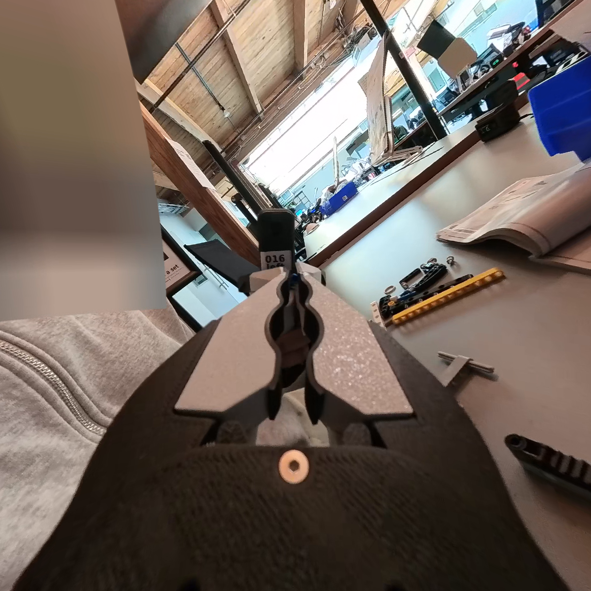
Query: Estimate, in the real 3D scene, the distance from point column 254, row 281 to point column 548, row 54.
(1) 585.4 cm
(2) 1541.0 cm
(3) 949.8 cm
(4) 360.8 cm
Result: 4
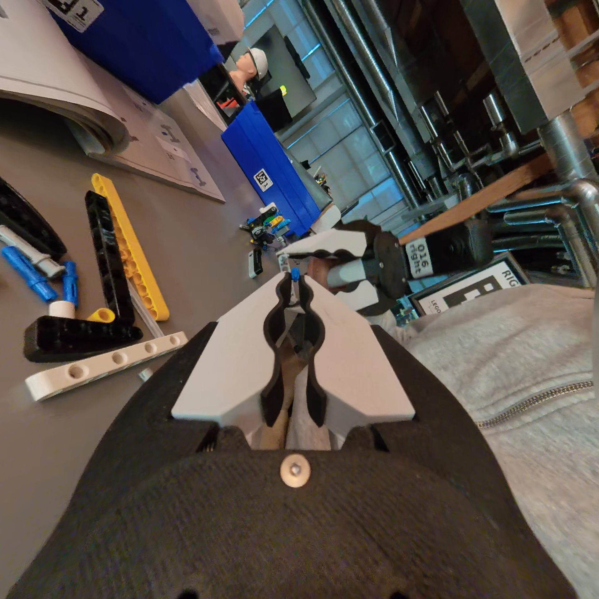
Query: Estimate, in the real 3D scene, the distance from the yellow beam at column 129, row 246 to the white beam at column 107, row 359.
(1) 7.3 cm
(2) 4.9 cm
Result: 1
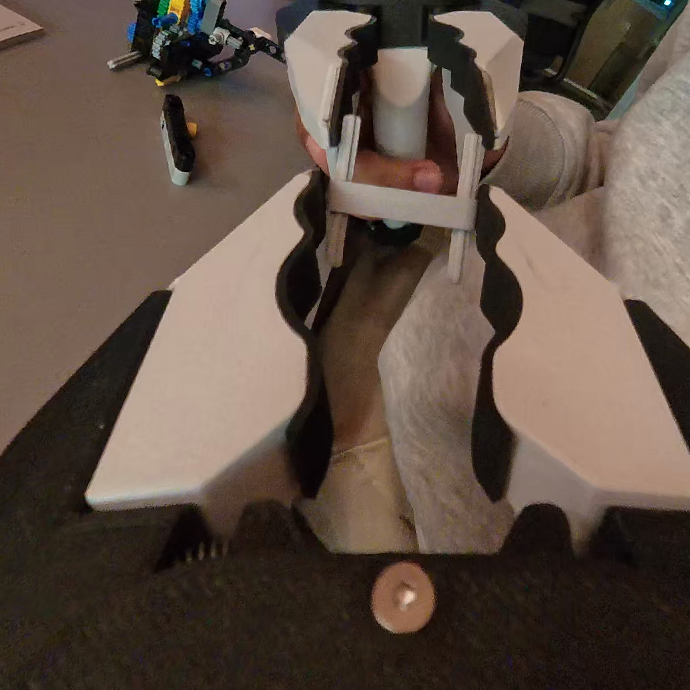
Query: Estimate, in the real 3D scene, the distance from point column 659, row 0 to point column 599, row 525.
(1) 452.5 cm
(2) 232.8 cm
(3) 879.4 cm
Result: 1
